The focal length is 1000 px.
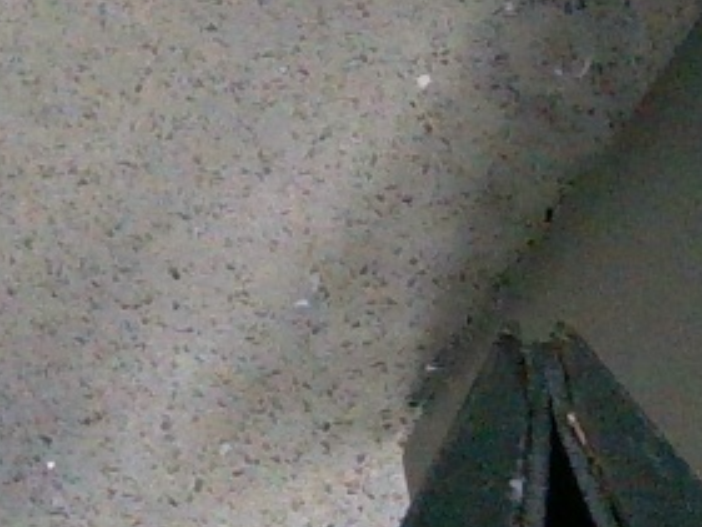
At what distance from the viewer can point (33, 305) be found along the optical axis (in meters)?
0.328

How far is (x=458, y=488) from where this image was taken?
0.076m

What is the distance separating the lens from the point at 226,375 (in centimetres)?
30.7

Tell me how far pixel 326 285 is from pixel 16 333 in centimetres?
10.4

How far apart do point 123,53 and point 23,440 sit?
0.126m

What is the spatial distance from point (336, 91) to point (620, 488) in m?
0.237

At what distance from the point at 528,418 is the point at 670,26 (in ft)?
0.714

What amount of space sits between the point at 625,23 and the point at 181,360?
16.6cm

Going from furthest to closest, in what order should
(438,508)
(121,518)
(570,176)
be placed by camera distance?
(121,518)
(570,176)
(438,508)

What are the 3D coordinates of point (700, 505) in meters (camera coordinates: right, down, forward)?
(0.026, 0.018, 0.075)

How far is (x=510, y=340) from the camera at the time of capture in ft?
0.310

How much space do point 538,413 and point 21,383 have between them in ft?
0.893

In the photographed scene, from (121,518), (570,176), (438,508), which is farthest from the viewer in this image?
(121,518)

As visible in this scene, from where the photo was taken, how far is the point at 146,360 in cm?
31.5

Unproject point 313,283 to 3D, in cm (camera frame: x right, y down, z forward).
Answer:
(-1.1, 0.5, 30.0)

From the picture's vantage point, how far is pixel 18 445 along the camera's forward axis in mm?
327

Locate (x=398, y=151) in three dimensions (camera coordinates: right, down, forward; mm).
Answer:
(14, -33, 294)

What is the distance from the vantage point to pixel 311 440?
0.976 feet

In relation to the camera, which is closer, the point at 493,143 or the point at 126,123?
the point at 493,143

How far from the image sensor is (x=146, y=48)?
0.321 m

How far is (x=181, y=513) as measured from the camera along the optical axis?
0.309 metres

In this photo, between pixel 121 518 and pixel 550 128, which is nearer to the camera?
pixel 550 128

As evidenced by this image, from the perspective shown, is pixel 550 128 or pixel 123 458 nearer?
pixel 550 128
